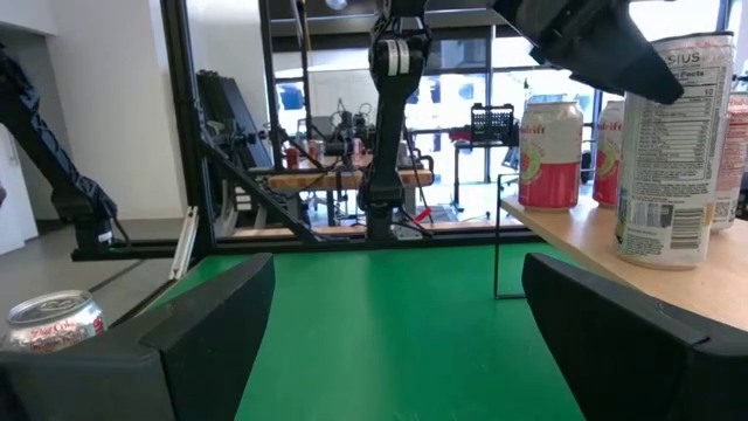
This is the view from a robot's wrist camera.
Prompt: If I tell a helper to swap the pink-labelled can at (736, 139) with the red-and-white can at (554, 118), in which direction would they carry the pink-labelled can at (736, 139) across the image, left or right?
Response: Left.

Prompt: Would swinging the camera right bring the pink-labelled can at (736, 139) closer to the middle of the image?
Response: Yes.

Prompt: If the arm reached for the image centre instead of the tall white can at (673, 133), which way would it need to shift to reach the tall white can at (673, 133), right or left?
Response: Right.

